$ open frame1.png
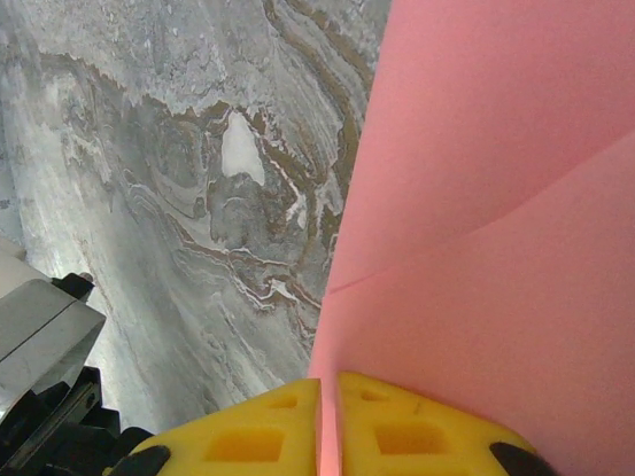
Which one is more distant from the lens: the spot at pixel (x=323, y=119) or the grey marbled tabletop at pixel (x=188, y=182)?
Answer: The grey marbled tabletop at pixel (x=188, y=182).
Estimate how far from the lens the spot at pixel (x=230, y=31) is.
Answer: Approx. 10.9 cm.
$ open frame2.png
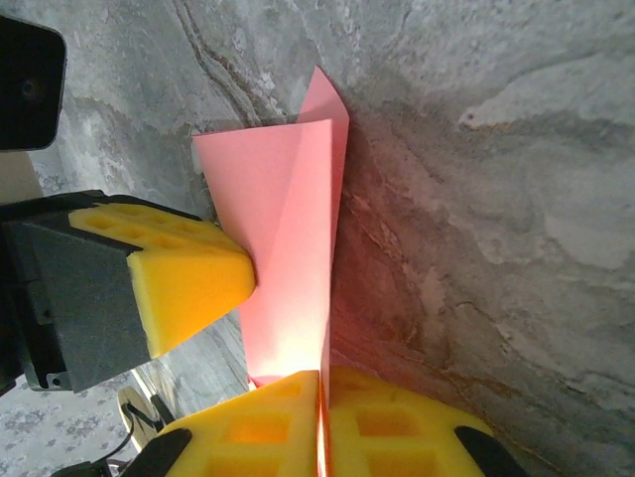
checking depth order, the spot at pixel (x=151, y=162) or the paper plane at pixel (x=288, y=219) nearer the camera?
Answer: The paper plane at pixel (x=288, y=219).
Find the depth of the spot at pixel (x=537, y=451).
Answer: Approx. 6.8 cm.
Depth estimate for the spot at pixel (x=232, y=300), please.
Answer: Approx. 13.0 cm.
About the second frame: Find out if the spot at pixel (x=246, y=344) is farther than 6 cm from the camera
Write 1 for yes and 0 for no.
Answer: 1
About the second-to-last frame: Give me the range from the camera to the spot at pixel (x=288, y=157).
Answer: Approx. 10.1 cm.
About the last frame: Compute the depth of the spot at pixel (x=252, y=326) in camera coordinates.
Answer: Approx. 14.7 cm.
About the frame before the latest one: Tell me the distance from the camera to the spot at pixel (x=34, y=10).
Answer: Approx. 27.7 cm.
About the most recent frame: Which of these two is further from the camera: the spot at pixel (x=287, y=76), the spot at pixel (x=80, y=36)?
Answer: The spot at pixel (x=80, y=36).
